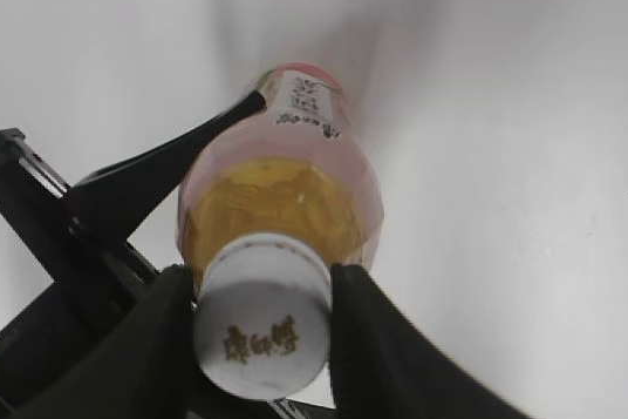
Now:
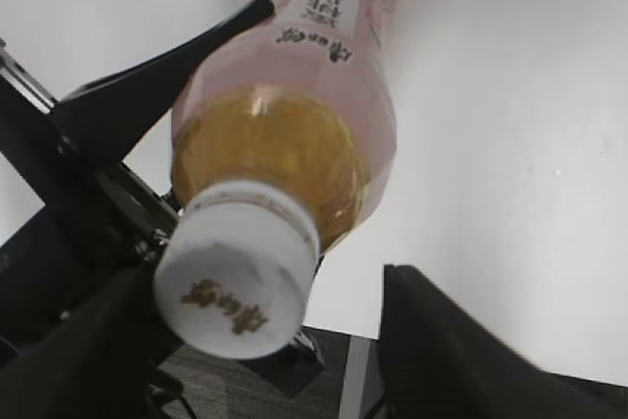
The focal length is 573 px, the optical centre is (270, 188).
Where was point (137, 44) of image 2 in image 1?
[143, 129]
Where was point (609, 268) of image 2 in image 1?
[595, 339]
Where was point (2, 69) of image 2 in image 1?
[22, 159]
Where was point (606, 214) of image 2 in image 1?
[586, 286]
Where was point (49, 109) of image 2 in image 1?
[62, 194]
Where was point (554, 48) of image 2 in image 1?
[525, 132]
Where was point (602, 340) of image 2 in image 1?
[595, 413]
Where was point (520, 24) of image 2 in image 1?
[492, 111]
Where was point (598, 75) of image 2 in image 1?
[566, 156]
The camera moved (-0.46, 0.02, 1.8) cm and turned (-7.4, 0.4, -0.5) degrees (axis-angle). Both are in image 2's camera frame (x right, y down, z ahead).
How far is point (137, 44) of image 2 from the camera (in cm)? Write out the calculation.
Same point in image 1: (143, 129)
Lens distortion: small
With the camera's turn undone = (143, 129) rotated by (7.4, -0.4, 0.5) degrees = (137, 51)
Parallax in y = 51 - 44 = 7 px, too small to triangulate
Estimated depth ≈ 35.7 cm
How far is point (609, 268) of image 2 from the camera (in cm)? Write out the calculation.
Same point in image 1: (595, 339)
Lens distortion: small
With the camera's turn undone = (595, 339) rotated by (7.4, -0.4, 0.5) degrees = (581, 264)
Parallax in x = 581 - 609 = -28 px
Pixels from centre = 581 - 270 = 311 px
Depth = (focal length · move right - pixels from centre · move ahead) / parallax = (573 · (-0.46) - 311 · 1.8) / (-28) = (-263.58 - 559.8) / (-28) = -823.38 / (-28) = 29.4 cm
